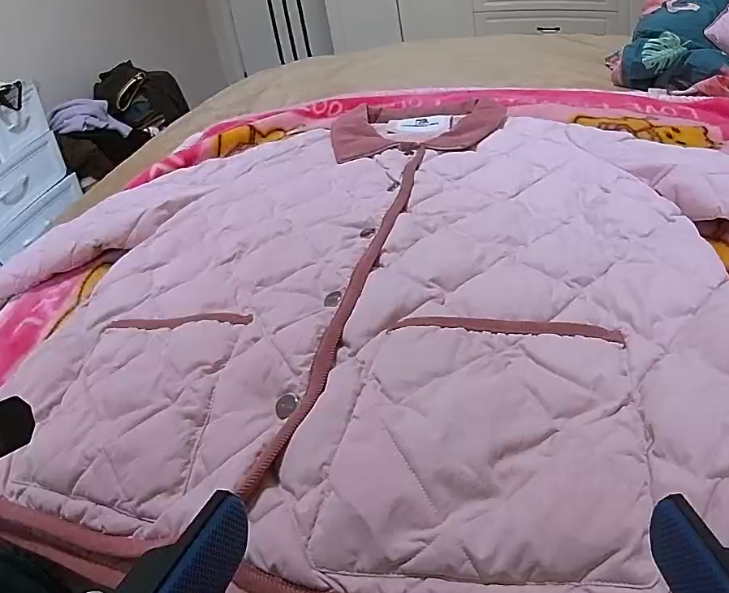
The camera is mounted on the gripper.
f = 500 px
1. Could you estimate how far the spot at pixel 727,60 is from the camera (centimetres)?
71.9
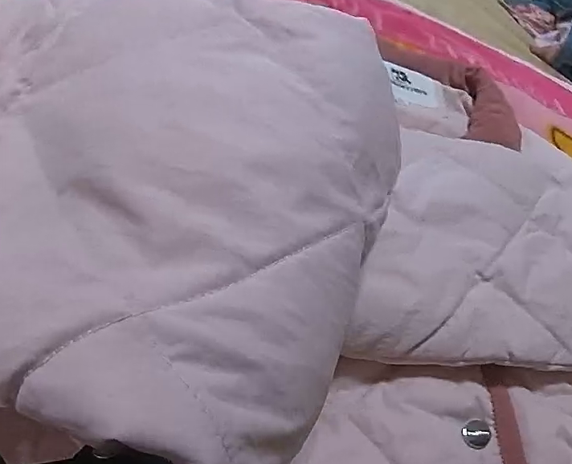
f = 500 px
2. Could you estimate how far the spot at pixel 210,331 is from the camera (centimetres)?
10.0
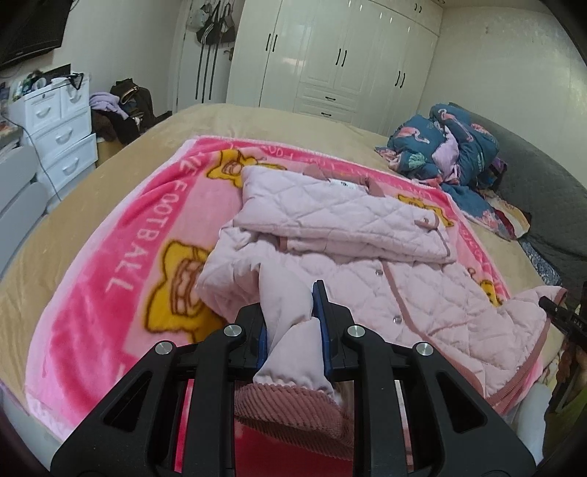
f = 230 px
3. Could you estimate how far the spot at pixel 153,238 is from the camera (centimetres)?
33.7
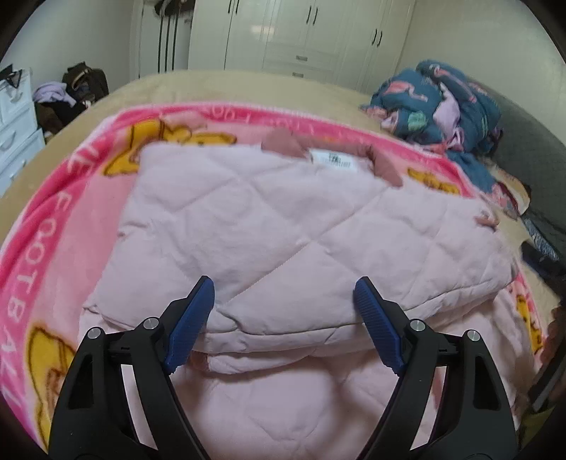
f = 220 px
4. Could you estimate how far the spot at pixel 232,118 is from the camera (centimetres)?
43.0
